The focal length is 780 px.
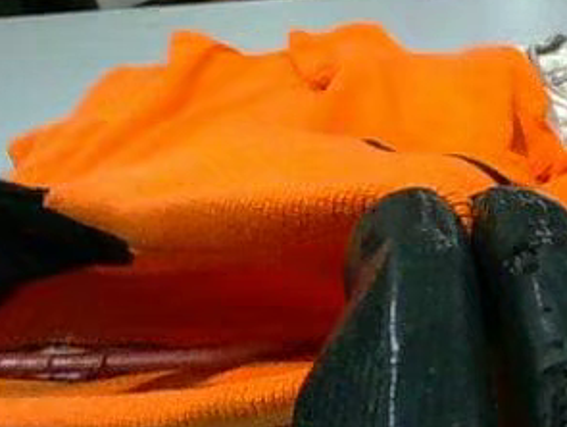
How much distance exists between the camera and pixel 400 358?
63 mm

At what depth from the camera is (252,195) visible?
0.144 m

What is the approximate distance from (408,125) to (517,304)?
270mm

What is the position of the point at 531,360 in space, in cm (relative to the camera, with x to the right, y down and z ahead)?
(2.0, 1.2, 6.3)

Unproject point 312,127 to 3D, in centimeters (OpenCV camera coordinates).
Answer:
(1.3, -3.7, 33.5)

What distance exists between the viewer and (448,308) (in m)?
0.067

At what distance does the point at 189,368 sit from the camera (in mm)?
193

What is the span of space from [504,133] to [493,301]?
0.256m

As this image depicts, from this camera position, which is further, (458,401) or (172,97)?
(172,97)

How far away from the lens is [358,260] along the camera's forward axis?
0.086 metres

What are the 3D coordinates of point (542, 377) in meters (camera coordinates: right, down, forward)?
(0.021, 0.013, 0.060)

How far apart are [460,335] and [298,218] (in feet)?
0.238

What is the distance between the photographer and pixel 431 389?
60 millimetres

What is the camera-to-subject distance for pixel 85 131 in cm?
50.4

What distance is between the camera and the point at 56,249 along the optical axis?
0.175 m

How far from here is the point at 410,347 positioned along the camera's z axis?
0.208 ft

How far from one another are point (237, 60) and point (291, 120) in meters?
0.254
